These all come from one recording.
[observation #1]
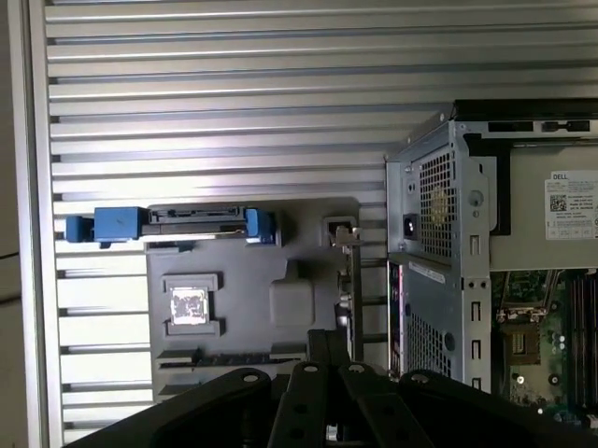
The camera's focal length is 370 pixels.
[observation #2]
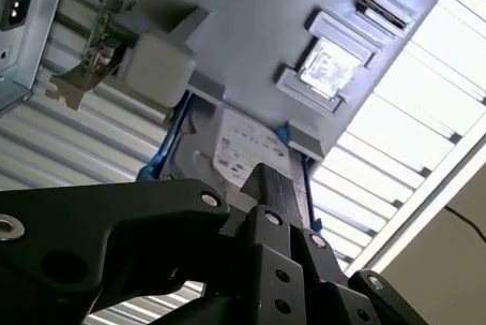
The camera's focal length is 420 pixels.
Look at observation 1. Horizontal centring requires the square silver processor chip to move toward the right.
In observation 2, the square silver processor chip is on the right.
